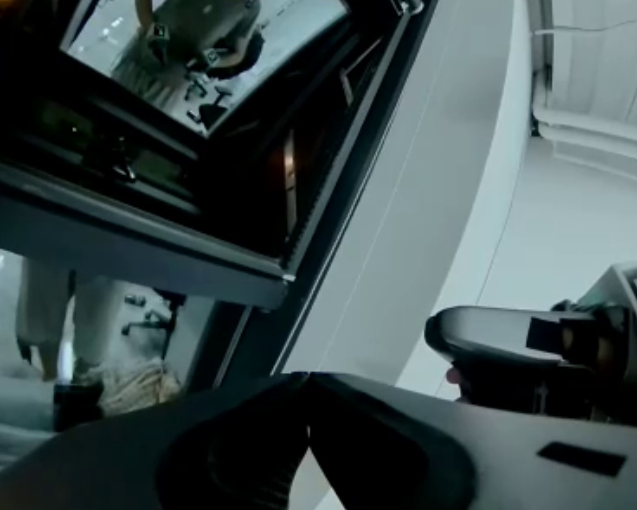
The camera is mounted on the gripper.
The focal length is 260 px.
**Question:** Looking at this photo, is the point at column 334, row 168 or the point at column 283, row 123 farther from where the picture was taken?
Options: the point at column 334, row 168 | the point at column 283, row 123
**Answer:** the point at column 283, row 123

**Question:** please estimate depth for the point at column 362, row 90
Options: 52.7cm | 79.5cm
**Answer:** 52.7cm

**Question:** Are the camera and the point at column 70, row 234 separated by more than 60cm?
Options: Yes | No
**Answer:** No

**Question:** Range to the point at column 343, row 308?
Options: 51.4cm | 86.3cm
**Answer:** 51.4cm

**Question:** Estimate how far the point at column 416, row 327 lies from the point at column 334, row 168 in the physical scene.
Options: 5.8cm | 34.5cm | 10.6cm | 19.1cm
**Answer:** 34.5cm

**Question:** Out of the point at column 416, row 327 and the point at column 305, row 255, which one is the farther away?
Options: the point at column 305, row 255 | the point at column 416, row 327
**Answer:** the point at column 305, row 255

